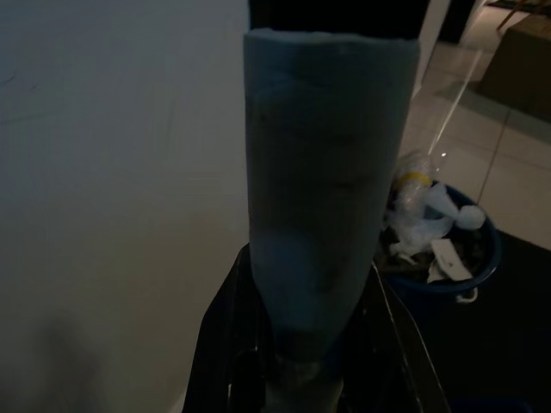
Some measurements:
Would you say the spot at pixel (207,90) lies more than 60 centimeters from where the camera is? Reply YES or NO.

NO.

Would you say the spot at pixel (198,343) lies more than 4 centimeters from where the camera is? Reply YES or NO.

YES.

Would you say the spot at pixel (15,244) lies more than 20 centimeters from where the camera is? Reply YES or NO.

YES.

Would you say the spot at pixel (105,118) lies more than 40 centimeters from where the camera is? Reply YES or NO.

NO.

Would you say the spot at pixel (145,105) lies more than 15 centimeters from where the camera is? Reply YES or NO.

YES.

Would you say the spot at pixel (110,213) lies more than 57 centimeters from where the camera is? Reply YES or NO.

NO.

